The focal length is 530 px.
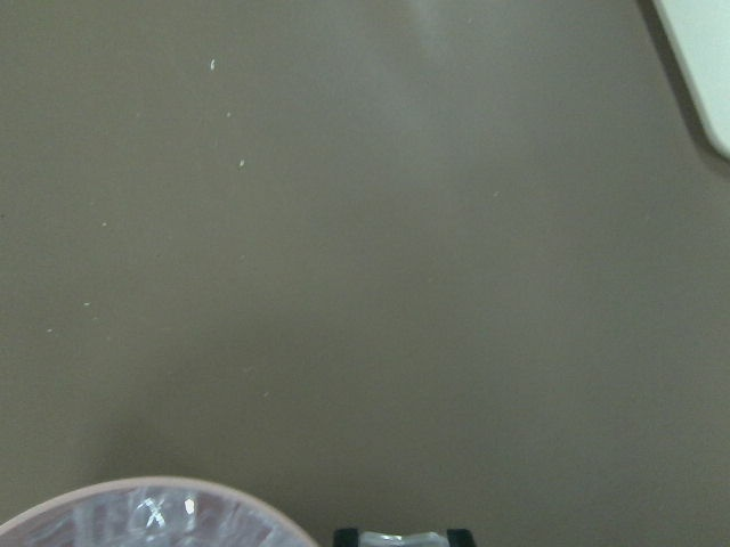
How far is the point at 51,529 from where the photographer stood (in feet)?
0.783

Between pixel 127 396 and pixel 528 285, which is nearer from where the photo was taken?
pixel 127 396

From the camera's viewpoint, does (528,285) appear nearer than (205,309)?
No

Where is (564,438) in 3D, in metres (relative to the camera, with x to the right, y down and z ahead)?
(0.133, 0.108, 0.355)

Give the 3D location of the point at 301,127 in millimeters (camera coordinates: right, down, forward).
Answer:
(-43, -102, 361)

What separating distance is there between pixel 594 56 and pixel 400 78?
15.9 cm

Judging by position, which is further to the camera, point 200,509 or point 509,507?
point 509,507

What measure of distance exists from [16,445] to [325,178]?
24.3 centimetres

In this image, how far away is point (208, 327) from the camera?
329mm

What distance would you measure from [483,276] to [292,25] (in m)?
0.220

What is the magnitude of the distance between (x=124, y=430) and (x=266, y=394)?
0.273 ft

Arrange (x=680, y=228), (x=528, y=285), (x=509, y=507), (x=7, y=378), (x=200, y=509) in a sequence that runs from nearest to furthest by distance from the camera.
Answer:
(x=200, y=509) < (x=7, y=378) < (x=509, y=507) < (x=528, y=285) < (x=680, y=228)

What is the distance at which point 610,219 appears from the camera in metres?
0.390

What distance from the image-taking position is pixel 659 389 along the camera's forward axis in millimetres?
373

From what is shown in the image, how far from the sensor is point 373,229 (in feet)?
1.173

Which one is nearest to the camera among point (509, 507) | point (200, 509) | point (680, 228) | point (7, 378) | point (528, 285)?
point (200, 509)

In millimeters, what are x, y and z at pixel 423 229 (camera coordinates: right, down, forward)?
(40, -32, 364)

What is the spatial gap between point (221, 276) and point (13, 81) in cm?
18.1

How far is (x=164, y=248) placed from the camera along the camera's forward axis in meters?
0.332

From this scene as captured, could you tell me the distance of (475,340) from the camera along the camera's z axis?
35.7 centimetres

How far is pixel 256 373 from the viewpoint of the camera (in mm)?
329

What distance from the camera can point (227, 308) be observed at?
1.091ft

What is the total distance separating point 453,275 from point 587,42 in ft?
0.722
